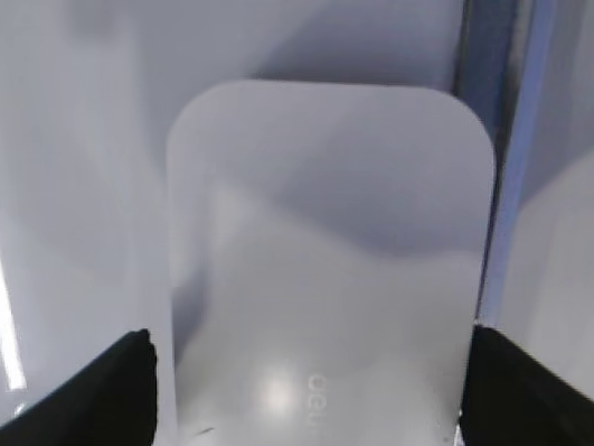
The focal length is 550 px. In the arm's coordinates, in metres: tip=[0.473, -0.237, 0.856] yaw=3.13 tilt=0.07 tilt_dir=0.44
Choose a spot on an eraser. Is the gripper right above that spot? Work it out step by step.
Eraser: pixel (326, 304)
Spot straight below the gripper: (306, 364)
Offset right in the picture ≈ 0.004 m
Offset up in the picture ≈ 0.018 m
Picture right, in the arm's axes = (cos(yaw), sin(yaw)) = (cos(3.13), sin(3.13)) = (-1.000, 0.012)
Picture up, in the arm's axes = (-sin(yaw), cos(yaw)) = (-0.012, -1.000)
Move = offset right × picture right + offset up × picture up = 0.004 × (-1.000, 0.012) + 0.018 × (-0.012, -1.000) = (-0.004, -0.018) m
New position = tip + move = (0.473, -0.237) + (-0.004, -0.018) = (0.469, -0.255) m
Distance to move = √((-0.004)² + (-0.018)²) = 0.018 m
Lined up (within 0.02 m)? 0.018 < 0.02, so yes
